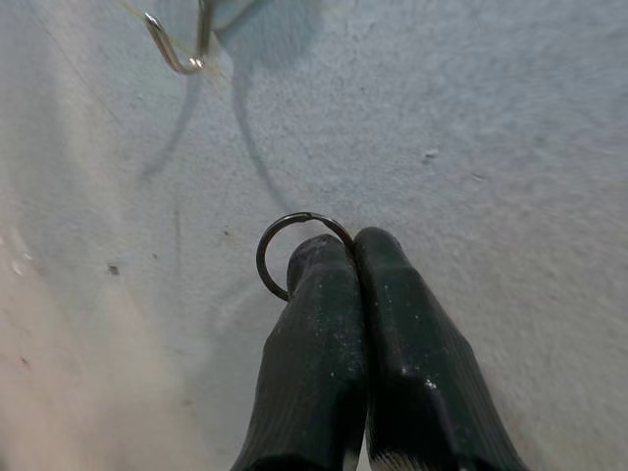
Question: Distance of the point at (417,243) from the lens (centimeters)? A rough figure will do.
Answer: I'd estimate 10 centimetres.

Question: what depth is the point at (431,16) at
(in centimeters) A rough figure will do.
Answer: The depth is 8 centimetres.

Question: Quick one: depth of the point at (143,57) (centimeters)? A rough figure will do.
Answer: Approximately 13 centimetres.

